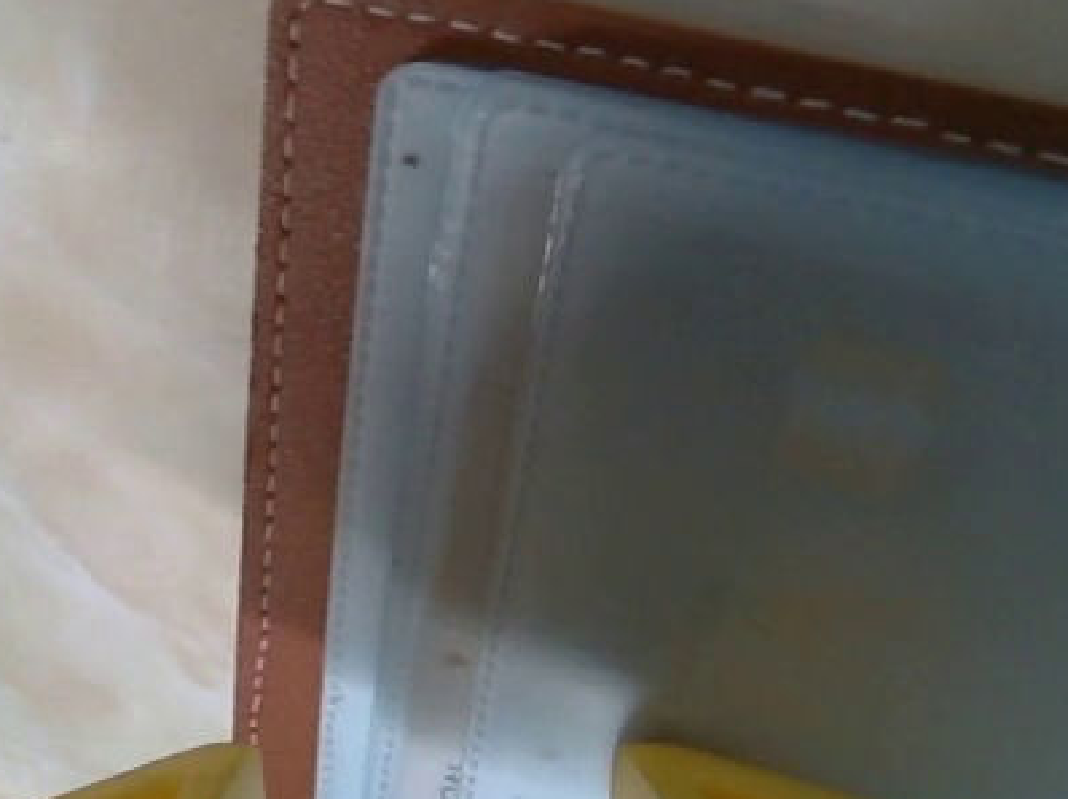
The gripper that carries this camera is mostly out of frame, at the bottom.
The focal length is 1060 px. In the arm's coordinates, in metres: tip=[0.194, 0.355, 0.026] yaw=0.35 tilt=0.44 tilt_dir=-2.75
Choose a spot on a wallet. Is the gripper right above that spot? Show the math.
Wallet: pixel (795, 411)
Spot straight below the gripper: (471, 745)
Gap right in the picture ≈ 0.023 m
Gap up in the picture ≈ 0.040 m
Picture right, in the arm's axes = (cos(yaw), sin(yaw)) = (cos(0.35), sin(0.35)) = (0.939, 0.343)
Picture up, in the arm's axes = (-sin(yaw), cos(yaw)) = (-0.343, 0.939)
Move = gap right × picture right + gap up × picture up = 0.023 × (0.939, 0.343) + 0.040 × (-0.343, 0.939) = (0.008, 0.045) m
Target = tip + move = (0.194, 0.355) + (0.008, 0.045) = (0.202, 0.400) m
Distance to move = √(0.008² + 0.045²) = 0.046 m
Lined up (within 0.02 m)? 0.046 ≥ 0.02, so no
